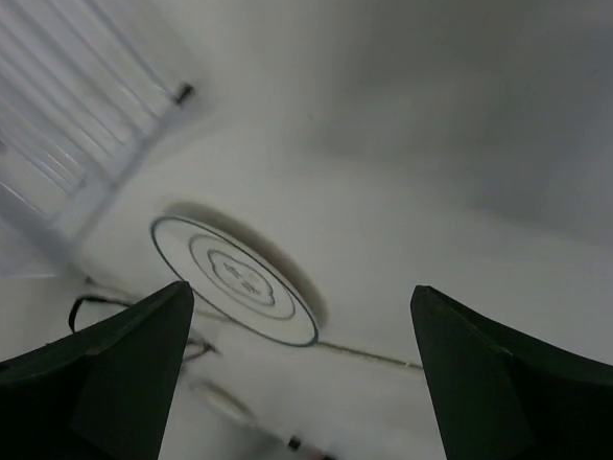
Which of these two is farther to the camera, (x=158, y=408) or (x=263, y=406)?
(x=263, y=406)

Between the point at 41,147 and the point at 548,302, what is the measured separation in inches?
18.75

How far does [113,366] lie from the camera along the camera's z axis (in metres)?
0.091

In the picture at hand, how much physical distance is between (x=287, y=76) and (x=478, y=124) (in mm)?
89

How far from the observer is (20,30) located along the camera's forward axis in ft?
0.939

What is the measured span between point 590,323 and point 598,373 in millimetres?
169

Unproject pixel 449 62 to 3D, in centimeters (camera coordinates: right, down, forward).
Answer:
(5.3, -6.2, 15.1)

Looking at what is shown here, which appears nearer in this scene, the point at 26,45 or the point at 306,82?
the point at 306,82

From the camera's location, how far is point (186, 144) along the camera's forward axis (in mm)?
282

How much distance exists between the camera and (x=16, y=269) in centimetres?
84.5

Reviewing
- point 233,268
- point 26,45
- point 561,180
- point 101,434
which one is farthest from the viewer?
point 233,268

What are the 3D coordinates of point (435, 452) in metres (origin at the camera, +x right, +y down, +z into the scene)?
(0.152, 0.260, 0.474)

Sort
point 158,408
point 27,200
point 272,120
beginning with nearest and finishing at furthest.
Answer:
point 158,408 → point 272,120 → point 27,200

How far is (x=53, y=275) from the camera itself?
0.895 m

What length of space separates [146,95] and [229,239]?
132mm

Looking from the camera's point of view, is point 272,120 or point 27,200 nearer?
point 272,120

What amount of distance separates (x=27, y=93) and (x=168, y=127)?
0.171 metres

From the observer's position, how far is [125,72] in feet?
0.848

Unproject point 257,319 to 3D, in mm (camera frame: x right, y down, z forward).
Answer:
(-55, 101, 463)

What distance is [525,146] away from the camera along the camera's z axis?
15.9cm

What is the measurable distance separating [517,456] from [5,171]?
68.5cm

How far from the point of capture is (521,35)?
133 mm

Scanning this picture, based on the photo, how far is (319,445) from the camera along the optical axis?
2.728ft
